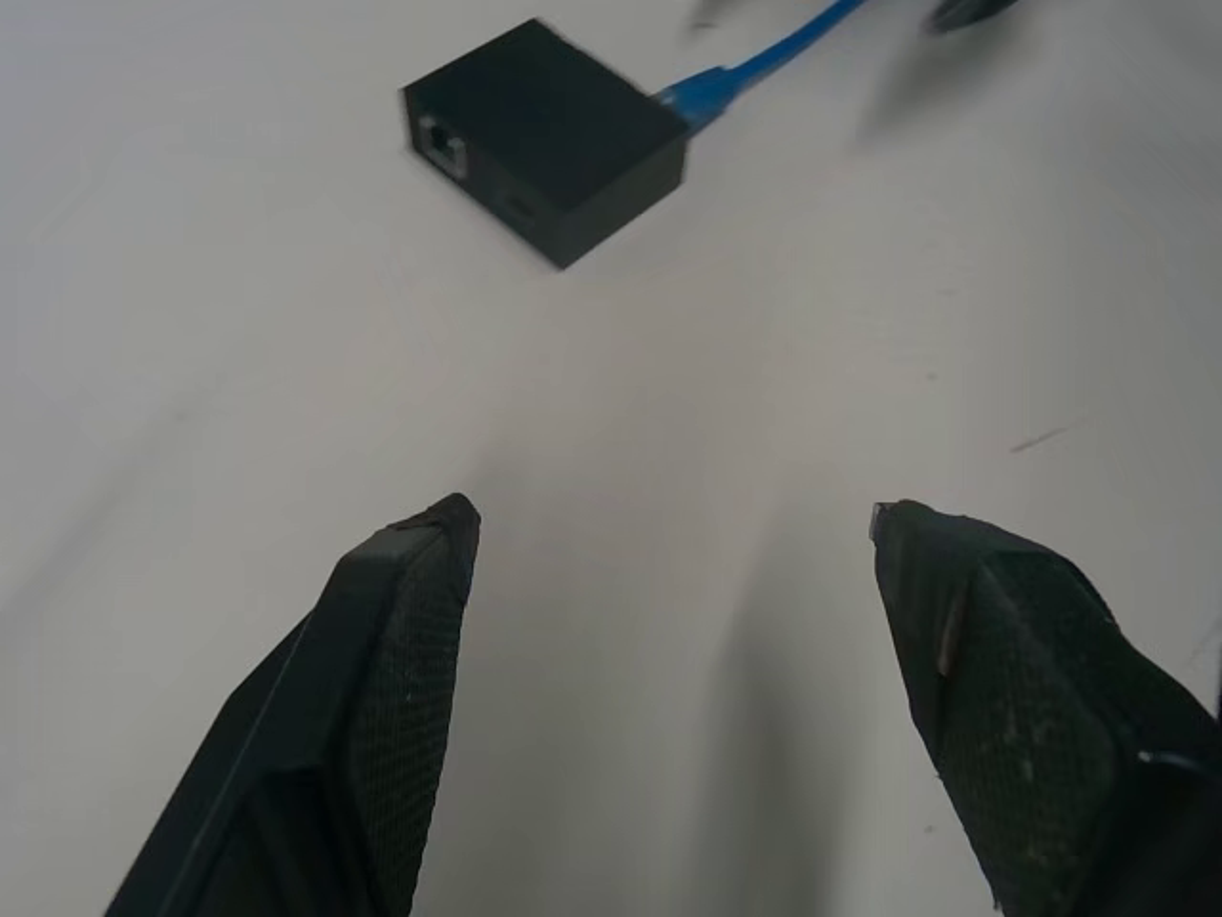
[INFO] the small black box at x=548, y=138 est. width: 58 mm
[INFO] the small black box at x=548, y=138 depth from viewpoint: 174 mm
